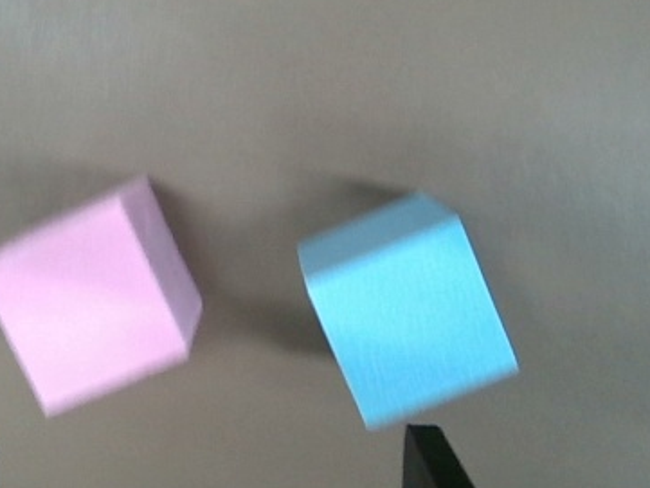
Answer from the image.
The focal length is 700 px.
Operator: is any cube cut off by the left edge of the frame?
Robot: Yes, the pink one is slightly cut off at the left edge.
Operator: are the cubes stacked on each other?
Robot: No, they sit apart with a gap between them.
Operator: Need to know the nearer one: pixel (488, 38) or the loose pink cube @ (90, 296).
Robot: The loose pink cube @ (90, 296).
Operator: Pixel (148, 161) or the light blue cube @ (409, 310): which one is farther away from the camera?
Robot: Pixel (148, 161).
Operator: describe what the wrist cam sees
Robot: A pink cube on the left and a light blue cube right of center rest on a plain gray-brown surface, both rotated relative to the frame. A dark tip, likely part of the gripper, pokes in at the bottom just below the blue cube. The image is a bit blurry.
